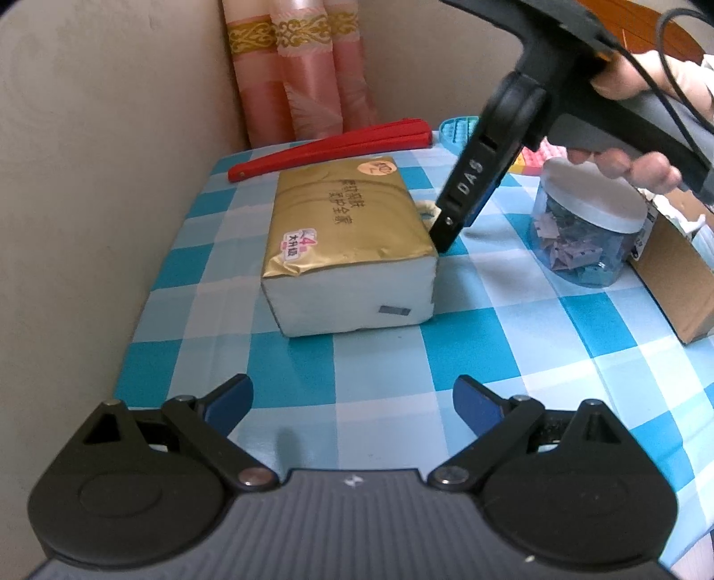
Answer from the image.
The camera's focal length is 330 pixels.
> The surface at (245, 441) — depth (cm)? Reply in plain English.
In camera coordinates, the surface at (245, 441) has a depth of 16.6 centimeters.
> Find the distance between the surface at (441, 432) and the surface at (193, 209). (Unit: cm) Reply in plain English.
The surface at (441, 432) and the surface at (193, 209) sit about 34.4 centimeters from each other.
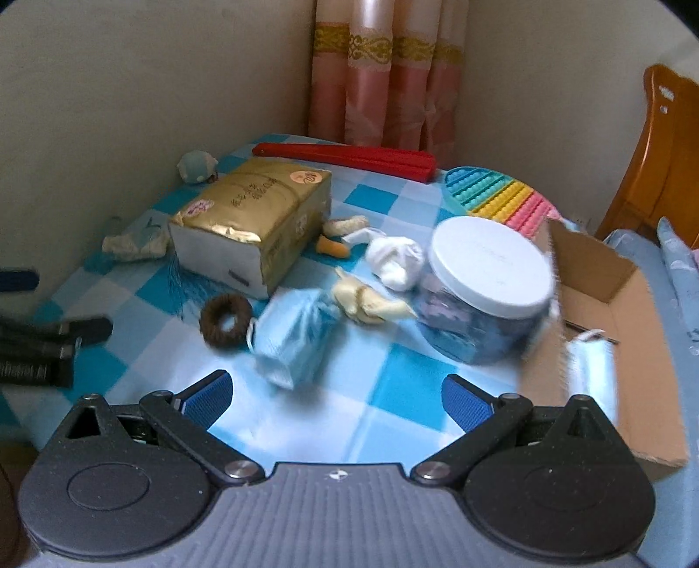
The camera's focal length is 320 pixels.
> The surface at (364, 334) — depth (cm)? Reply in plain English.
In camera coordinates, the surface at (364, 334) has a depth of 24.6 centimeters.
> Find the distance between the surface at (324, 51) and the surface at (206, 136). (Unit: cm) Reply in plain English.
The surface at (324, 51) and the surface at (206, 136) sit about 32.3 centimeters from each other.
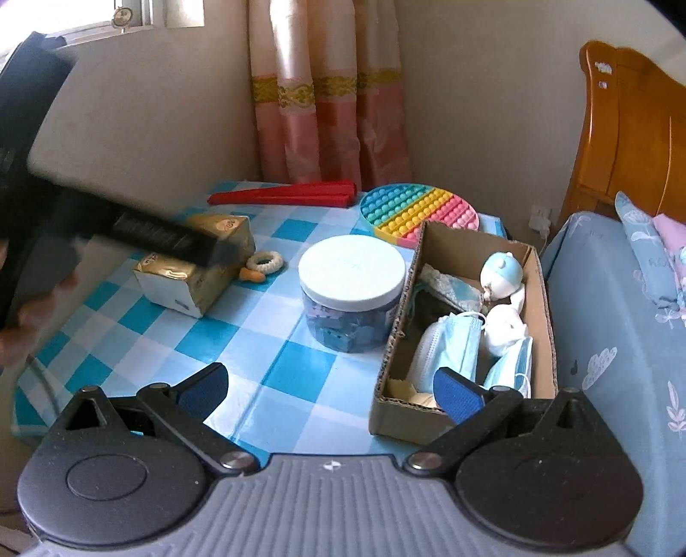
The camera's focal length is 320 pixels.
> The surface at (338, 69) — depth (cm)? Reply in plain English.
In camera coordinates, the surface at (338, 69) has a depth of 55.5 centimeters.
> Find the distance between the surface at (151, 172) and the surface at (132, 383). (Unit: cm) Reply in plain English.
The surface at (151, 172) and the surface at (132, 383) sit about 36.1 centimeters from each other.
